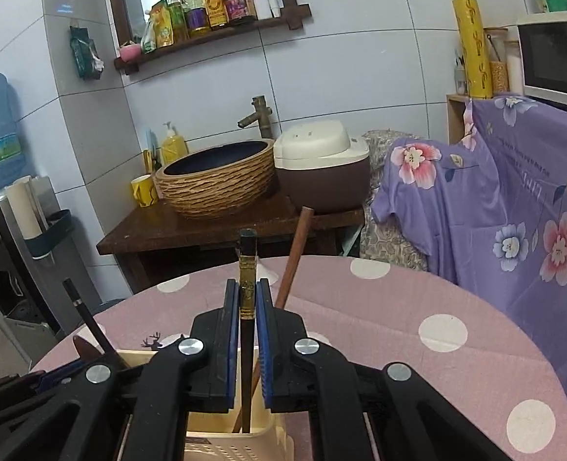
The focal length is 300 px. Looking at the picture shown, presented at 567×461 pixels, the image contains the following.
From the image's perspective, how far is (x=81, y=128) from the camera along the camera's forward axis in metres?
0.757

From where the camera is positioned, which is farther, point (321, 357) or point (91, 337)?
point (91, 337)

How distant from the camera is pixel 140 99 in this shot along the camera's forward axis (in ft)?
3.343

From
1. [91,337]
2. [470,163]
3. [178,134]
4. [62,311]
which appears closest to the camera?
[91,337]

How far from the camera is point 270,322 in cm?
9.0

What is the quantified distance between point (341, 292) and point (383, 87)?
0.861 meters

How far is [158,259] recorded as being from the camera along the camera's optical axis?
91.9cm

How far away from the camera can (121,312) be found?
0.485 m

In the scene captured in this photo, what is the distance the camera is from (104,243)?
2.620 feet

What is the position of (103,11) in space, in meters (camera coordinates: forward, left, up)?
(0.799, 0.697, 0.877)

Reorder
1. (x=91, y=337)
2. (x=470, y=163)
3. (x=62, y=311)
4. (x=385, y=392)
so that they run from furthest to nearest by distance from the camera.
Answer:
(x=62, y=311) → (x=470, y=163) → (x=91, y=337) → (x=385, y=392)

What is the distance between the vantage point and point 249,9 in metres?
0.775

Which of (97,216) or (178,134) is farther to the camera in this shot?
(178,134)

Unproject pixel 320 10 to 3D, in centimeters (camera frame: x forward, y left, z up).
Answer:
(85.8, -16.0, 77.6)

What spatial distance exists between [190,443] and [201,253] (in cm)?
98.5

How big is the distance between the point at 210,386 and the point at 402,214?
0.675 meters

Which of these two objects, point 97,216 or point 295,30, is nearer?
point 97,216

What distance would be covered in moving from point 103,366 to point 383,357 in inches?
13.58

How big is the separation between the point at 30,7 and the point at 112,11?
396mm

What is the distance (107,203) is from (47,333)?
49.9 centimetres

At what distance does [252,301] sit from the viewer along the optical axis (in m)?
0.111

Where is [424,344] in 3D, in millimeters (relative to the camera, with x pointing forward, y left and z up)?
(335, -183, -145)

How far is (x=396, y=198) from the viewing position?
2.199 ft
